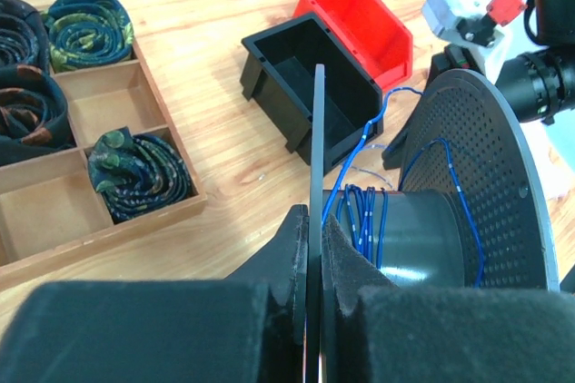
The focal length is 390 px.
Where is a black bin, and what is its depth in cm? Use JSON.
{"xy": [297, 44], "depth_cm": 54.5}
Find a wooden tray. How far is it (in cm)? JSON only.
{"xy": [19, 219], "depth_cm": 36.0}
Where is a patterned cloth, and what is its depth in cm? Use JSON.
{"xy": [86, 19], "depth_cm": 42.8}
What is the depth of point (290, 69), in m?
0.556
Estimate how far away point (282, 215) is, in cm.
46.3
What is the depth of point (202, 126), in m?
0.472
